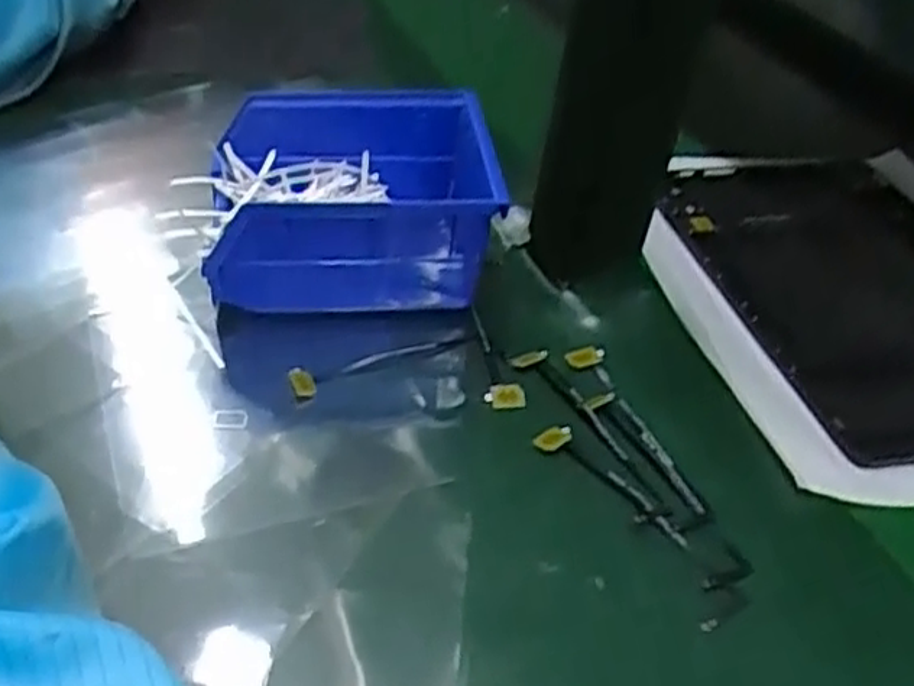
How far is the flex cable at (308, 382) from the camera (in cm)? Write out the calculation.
Opposite edges: (288, 380), (521, 387)
Physical size ≈ 10.8 cm
Size in the image = sqrt((521 - 288)^2 + (387 - 380)^2) = 233 px
Focal length ≈ 930 px
Depth = focal length * physical size / size in the image = 930 * 10.8 / 233 = 43.1 cm
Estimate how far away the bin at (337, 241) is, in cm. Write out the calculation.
Opposite edges: (242, 210), (506, 208)
Physical size ≈ 13.2 cm
Size in the image = sqrt((506 - 242)^2 + (210 - 208)^2) = 264 px
Depth = focal length * physical size / size in the image = 930 * 13.2 / 264 = 46.5 cm
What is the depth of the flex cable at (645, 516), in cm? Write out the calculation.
Opposite edges: (560, 424), (734, 614)
Physical size ≈ 10.2 cm
Size in the image = sqrt((734 - 560)^2 + (614 - 424)^2) = 258 px
Depth = focal length * physical size / size in the image = 930 * 10.2 / 258 = 36.8 cm
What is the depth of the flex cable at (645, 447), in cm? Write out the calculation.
Opposite edges: (576, 348), (695, 525)
Physical size ≈ 9.3 cm
Size in the image = sqrt((695 - 576)^2 + (525 - 348)^2) = 213 px
Depth = focal length * physical size / size in the image = 930 * 9.3 / 213 = 40.6 cm
